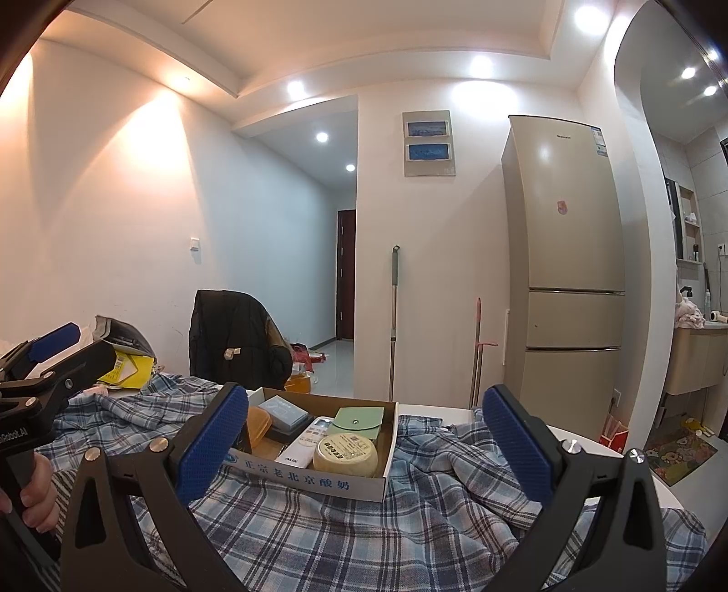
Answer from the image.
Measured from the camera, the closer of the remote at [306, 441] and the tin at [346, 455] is the tin.
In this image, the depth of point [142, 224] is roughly 1.38 m.
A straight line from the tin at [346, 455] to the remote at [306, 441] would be 0.09 m long.
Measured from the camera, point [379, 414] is 0.39 m away.
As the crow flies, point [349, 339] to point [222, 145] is 3.48 m.
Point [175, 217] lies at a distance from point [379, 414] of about 2.07 m.
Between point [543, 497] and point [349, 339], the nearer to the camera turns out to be point [543, 497].
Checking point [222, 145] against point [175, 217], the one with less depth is point [175, 217].
